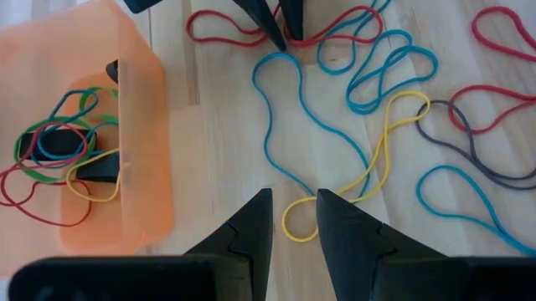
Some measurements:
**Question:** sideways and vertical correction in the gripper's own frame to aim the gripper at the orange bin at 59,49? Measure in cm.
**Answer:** left by 19.4 and up by 6.0

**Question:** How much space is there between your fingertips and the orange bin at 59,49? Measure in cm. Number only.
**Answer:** 25.3

